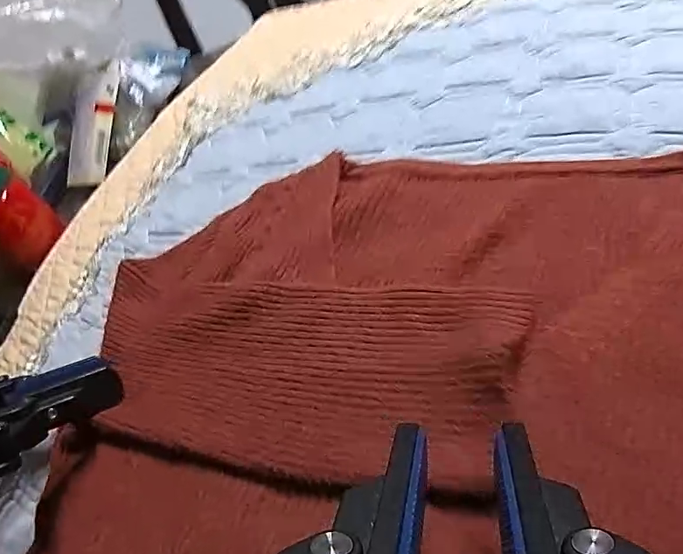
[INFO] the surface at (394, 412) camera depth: 17.4 cm.
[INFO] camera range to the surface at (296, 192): 28.1 cm.
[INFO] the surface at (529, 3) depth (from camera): 36.3 cm.
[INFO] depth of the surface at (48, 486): 23.1 cm.
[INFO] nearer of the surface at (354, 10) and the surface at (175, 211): The surface at (175, 211).
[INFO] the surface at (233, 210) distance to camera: 31.0 cm.
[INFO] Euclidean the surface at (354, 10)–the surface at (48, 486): 51.5 cm.
